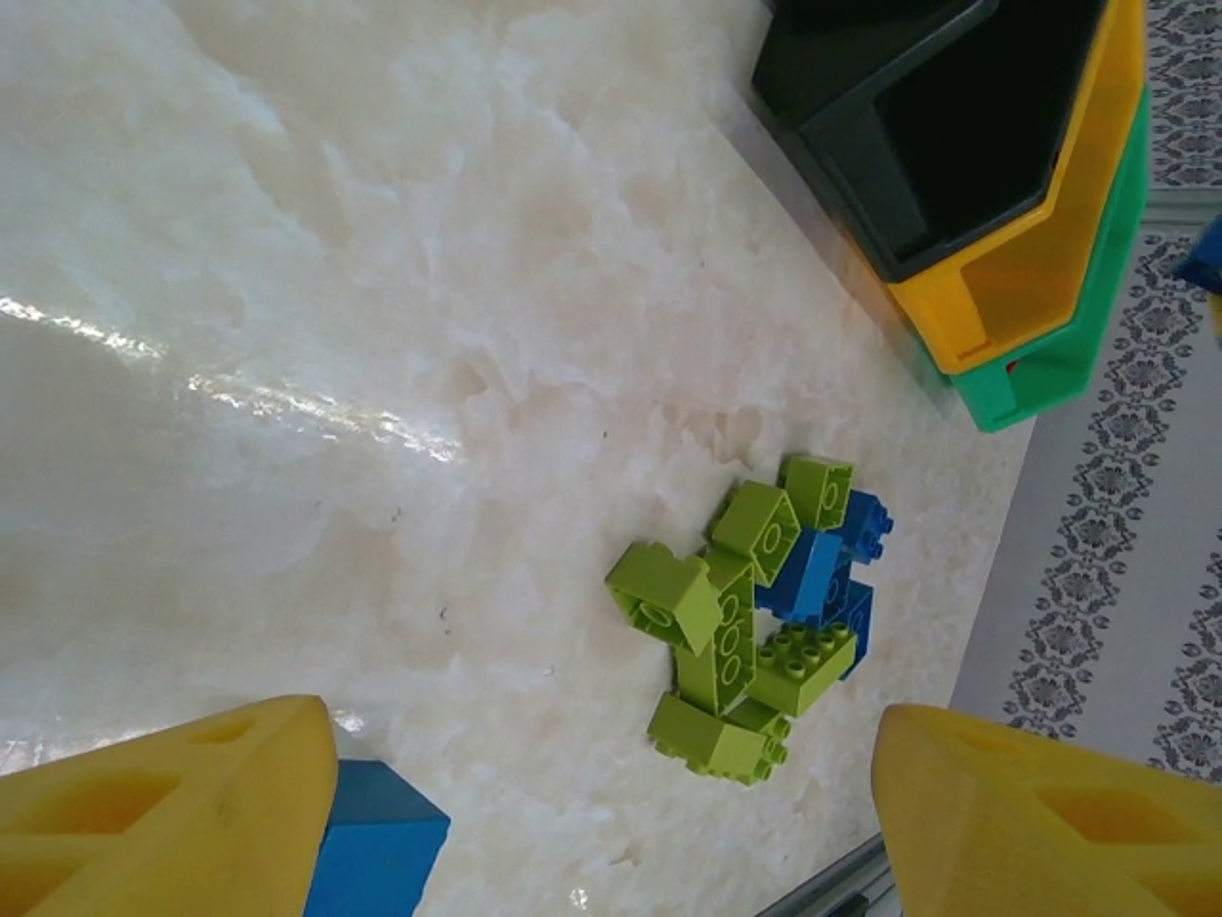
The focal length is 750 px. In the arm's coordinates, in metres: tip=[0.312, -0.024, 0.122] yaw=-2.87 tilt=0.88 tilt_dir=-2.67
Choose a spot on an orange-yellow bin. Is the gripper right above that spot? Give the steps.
Orange-yellow bin: at (1007, 291)
Going straight down, the gripper lands at: (216, 525)
Error right in the image ≈ 0.405 m
Error up in the image ≈ 0.030 m
Image right, in the arm's axes = (cos(yaw), sin(yaw)) = (cos(-2.87), sin(-2.87)) = (-0.963, -0.268)
Image up, in the arm's axes = (-sin(yaw), cos(yaw)) = (0.268, -0.963)
Move = error right · image right + error up · image up = 0.405 · (-0.963, -0.268) + 0.030 · (0.268, -0.963) = (-0.382, -0.137) m
Target = tip + move = (0.312, -0.024) + (-0.382, -0.137) = (-0.070, -0.161) m
Distance to move = √((-0.382)² + (-0.137)²) = 0.406 m
Lined up (within 0.02 m)? 0.406 ≥ 0.02, so no
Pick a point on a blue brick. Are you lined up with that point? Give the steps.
Blue brick: at (867, 520)
Going straight down, the gripper lands at: (216, 525)
Error right in the image ≈ 0.324 m
Error up in the image ≈ -0.089 m
Image right, in the arm's axes = (cos(yaw), sin(yaw)) = (cos(-2.87), sin(-2.87)) = (-0.963, -0.268)
Image up, in the arm's axes = (-sin(yaw), cos(yaw)) = (0.268, -0.963)
Move = error right · image right + error up · image up = 0.324 · (-0.963, -0.268) + (-0.089) · (0.268, -0.963) = (-0.336, -0.001) m
Target = tip + move = (0.312, -0.024) + (-0.336, -0.001) = (-0.024, -0.025) m
Distance to move = √((-0.336)² + (-0.001)²) = 0.336 m
Lined up (within 0.02 m)? 0.336 ≥ 0.02, so no
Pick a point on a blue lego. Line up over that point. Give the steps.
Blue lego: at (795, 600)
Going straight down, the gripper lands at: (216, 525)
Error right in the image ≈ 0.221 m
Error up in the image ≈ -0.094 m
Image right, in the arm's axes = (cos(yaw), sin(yaw)) = (cos(-2.87), sin(-2.87)) = (-0.963, -0.268)
Image up, in the arm's axes = (-sin(yaw), cos(yaw)) = (0.268, -0.963)
Move = error right · image right + error up · image up = 0.221 · (-0.963, -0.268) + (-0.094) · (0.268, -0.963) = (-0.238, 0.031) m
Target = tip + move = (0.312, -0.024) + (-0.238, 0.031) = (0.074, 0.007) m
Distance to move = √((-0.238)² + 0.031²) = 0.240 m
Already lined up (within 0.02 m)? 0.240 ≥ 0.02, so no
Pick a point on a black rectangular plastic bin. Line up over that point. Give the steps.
Black rectangular plastic bin: at (919, 113)
Going straight down, the gripper lands at: (216, 525)
Error right in the image ≈ 0.313 m
Error up in the image ≈ 0.112 m
Image right, in the arm's axes = (cos(yaw), sin(yaw)) = (cos(-2.87), sin(-2.87)) = (-0.963, -0.268)
Image up, in the arm's axes = (-sin(yaw), cos(yaw)) = (0.268, -0.963)
Move = error right · image right + error up · image up = 0.313 · (-0.963, -0.268) + 0.112 · (0.268, -0.963) = (-0.271, -0.192) m
Target = tip + move = (0.312, -0.024) + (-0.271, -0.192) = (0.041, -0.216) m
Distance to move = √((-0.271)² + (-0.192)²) = 0.332 m
Already lined up (within 0.02 m)? 0.332 ≥ 0.02, so no
